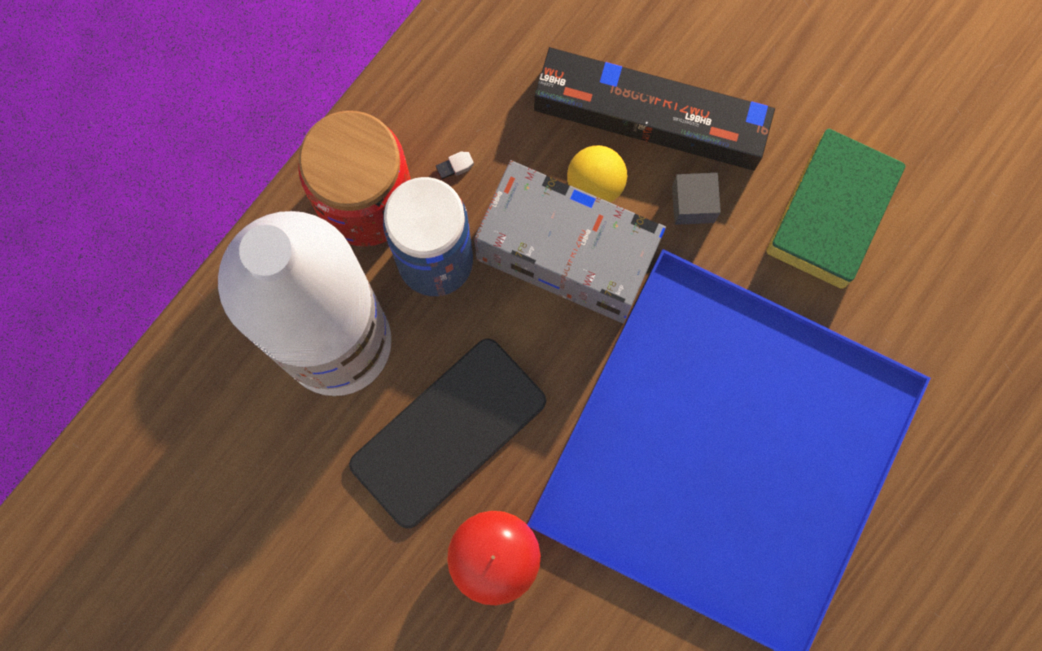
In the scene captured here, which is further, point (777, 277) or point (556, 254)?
point (777, 277)

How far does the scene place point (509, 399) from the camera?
106.5 cm

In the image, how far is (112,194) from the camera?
1795 mm

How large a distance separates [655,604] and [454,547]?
0.546 feet

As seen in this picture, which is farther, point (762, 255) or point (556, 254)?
point (762, 255)

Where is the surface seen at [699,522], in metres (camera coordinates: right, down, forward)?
(0.139, 0.153, 1.054)

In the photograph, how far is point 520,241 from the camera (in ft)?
3.347

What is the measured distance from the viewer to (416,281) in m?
1.036

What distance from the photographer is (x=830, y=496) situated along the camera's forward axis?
3.471 feet

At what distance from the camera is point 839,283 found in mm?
1078

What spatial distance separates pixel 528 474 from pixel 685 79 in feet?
1.151

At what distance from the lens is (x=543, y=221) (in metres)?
1.023

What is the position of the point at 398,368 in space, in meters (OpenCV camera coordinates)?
(-0.097, 0.034, 1.078)

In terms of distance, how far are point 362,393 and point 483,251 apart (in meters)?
0.149

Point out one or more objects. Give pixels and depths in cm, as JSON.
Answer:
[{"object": "jar", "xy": [429, 236], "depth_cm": 95.0}, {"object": "block", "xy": [696, 198], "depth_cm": 107.0}]

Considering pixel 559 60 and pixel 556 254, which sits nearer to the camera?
pixel 556 254

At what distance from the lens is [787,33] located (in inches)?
44.46

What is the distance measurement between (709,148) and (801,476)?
0.270 meters
